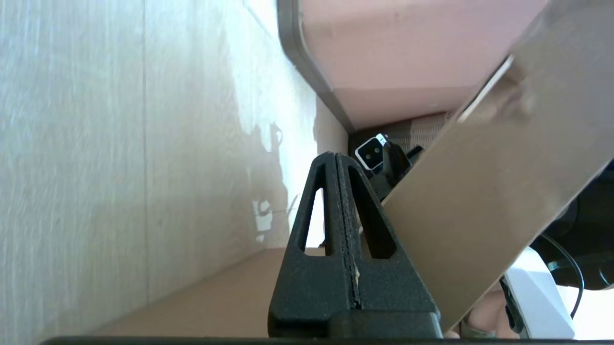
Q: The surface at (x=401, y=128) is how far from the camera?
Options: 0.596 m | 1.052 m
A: 1.052 m
